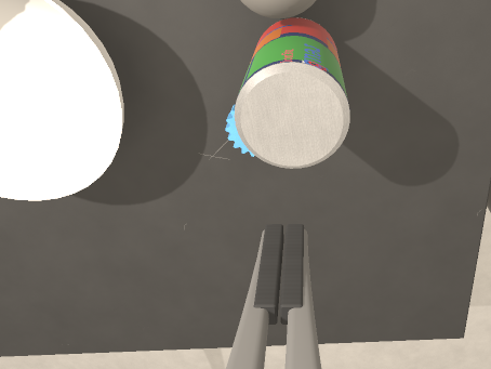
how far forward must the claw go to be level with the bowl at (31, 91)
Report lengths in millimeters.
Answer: 214
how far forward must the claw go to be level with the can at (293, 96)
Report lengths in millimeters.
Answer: 96
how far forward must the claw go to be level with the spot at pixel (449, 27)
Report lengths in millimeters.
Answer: 218
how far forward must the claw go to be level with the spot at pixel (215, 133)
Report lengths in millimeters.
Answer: 219
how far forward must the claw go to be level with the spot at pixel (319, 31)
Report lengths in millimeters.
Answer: 189
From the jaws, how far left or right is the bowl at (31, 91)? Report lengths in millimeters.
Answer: left by 221
